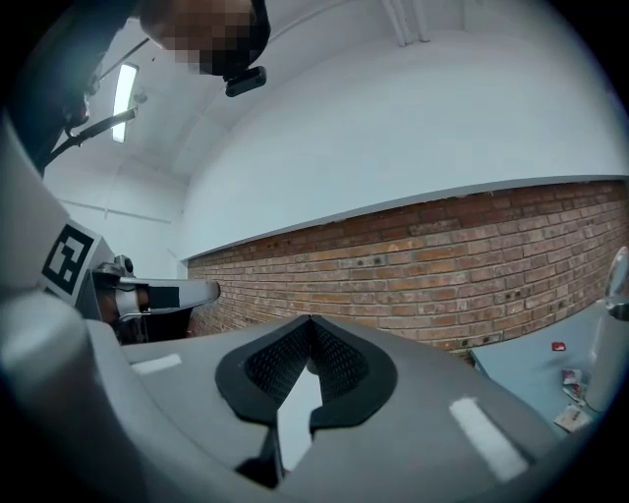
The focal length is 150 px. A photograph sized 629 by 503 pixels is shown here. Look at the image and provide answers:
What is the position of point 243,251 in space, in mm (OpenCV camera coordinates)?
(-609, 41, 1216)

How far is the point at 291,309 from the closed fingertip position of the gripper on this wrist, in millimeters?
860

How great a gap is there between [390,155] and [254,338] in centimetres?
73.7

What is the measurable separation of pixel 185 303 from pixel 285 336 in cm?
12.1

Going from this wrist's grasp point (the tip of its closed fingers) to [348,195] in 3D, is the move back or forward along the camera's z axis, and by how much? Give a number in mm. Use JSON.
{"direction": "forward", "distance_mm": 516}

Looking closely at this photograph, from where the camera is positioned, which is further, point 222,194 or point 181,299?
point 222,194

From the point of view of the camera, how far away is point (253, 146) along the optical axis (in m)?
1.112

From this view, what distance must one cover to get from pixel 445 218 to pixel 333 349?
733mm

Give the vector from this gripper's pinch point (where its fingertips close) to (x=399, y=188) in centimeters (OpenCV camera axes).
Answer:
(34.3, -28.5, 40.7)

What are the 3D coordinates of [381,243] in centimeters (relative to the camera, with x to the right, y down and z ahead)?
(31.8, -1.9, 65.8)

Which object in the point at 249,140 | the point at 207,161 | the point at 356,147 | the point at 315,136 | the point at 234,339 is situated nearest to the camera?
the point at 234,339

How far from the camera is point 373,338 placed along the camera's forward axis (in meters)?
0.076

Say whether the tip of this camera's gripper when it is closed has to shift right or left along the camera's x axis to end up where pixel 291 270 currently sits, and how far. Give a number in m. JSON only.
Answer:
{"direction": "left", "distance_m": 0.133}

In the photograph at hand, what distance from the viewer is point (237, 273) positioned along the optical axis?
123.7 cm

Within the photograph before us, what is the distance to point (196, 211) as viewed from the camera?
1.739 metres

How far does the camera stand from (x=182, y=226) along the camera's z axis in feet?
7.062

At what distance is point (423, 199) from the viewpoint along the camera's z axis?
517mm

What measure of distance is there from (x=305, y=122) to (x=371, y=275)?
1035 mm

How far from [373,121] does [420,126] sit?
0.227 metres

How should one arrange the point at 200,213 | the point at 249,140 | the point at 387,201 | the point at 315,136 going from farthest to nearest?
1. the point at 200,213
2. the point at 249,140
3. the point at 315,136
4. the point at 387,201

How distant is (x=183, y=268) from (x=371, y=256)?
2.988 metres

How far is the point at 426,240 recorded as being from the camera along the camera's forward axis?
556 millimetres

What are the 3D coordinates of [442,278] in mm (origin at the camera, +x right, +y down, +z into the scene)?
(542, 131, 503)

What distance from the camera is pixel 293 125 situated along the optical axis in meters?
0.876

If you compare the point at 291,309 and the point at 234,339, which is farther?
the point at 291,309

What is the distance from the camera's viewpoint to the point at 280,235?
999 millimetres
